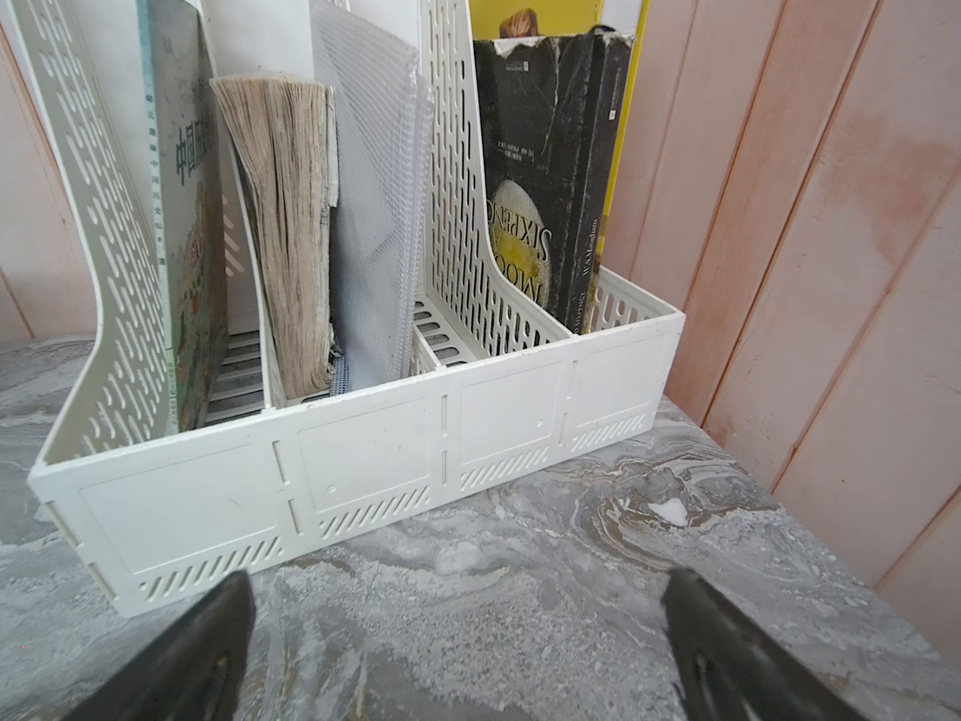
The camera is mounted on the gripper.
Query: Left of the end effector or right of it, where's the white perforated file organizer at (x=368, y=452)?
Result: From what I can see, left.
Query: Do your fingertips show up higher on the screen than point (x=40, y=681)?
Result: Yes.
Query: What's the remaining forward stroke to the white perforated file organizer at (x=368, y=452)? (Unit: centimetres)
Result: Approx. 10 cm.
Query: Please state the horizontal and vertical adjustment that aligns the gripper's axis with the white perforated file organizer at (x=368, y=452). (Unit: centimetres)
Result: You'd move 5 cm to the left and 5 cm down.
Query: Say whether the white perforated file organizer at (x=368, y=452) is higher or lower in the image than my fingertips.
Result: In the image, the white perforated file organizer at (x=368, y=452) appears higher than the fingertips.
